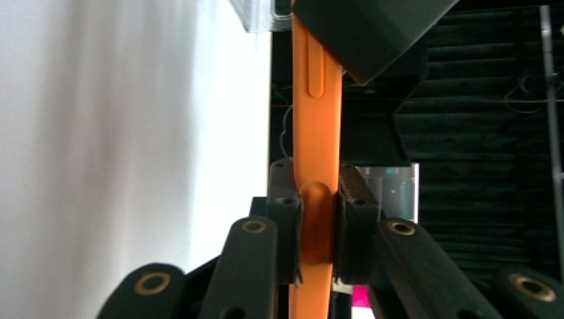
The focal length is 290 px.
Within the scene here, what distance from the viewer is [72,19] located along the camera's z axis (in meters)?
0.119

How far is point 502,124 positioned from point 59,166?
108.58 inches

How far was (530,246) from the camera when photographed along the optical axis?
7.096ft

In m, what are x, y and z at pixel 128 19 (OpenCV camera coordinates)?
(-0.081, -0.074, 0.151)

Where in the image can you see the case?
(317, 165)

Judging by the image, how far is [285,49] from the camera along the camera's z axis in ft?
4.483

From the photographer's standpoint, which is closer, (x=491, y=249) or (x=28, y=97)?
(x=28, y=97)

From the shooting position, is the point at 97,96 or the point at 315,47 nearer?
the point at 315,47

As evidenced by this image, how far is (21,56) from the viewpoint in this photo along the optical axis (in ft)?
0.329

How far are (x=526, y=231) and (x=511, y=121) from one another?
0.842m

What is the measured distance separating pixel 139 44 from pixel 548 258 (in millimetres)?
2898

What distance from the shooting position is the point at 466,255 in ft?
7.354

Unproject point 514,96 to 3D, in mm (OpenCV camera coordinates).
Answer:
(1769, -481, 2185)

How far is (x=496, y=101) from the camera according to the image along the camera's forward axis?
2.205 metres

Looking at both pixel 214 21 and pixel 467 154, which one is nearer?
pixel 214 21

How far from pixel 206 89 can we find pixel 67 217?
15.1 centimetres

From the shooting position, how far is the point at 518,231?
2.175m

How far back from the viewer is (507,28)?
223.3cm
